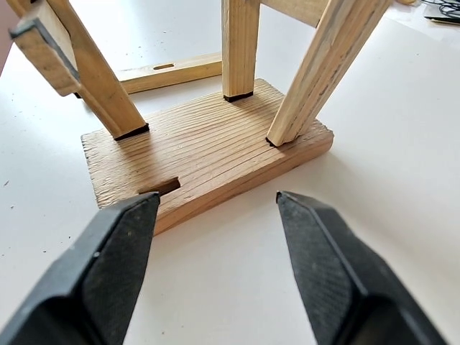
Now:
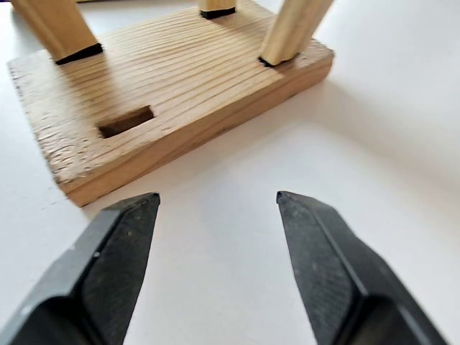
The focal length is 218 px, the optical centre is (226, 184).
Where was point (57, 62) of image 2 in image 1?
[115, 139]
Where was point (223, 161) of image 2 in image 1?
[230, 221]
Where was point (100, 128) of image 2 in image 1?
[141, 193]
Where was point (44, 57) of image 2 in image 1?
[107, 133]
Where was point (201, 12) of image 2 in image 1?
[224, 96]
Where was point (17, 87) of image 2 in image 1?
[87, 157]
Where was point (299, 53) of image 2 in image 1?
[300, 135]
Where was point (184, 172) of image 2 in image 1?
[198, 228]
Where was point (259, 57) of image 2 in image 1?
[266, 138]
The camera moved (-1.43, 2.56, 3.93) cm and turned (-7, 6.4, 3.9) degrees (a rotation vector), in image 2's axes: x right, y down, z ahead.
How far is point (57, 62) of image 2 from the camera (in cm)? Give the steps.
Match in image 1: (115, 139)
Lens distortion: small
With the camera's turn undone = (115, 139) rotated by (7, -6.4, -3.9) degrees = (74, 116)
Shift in y = 116 - 62 = 54 px
Pixels from centre = 116 - 184 = -68 px
Depth = (focal length * move down - pixels from centre * move ahead) / shift = (218 * 2.56 - (-68) * 3.93) / 54 = (558.08 - (-267.24)) / 54 = 825.32 / 54 = 15.3 cm
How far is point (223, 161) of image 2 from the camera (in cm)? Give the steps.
Match in image 1: (230, 221)
Lens distortion: small
With the camera's turn undone = (230, 221) rotated by (7, -6.4, -3.9) degrees = (207, 195)
Shift in y = 195 - 161 = 34 px
Pixels from centre = 195 - 184 = 11 px
Depth = (focal length * move down - pixels from centre * move ahead) / shift = (218 * 2.56 - 11 * 3.93) / 34 = (558.08 - 43.23) / 34 = 514.85 / 34 = 15.1 cm
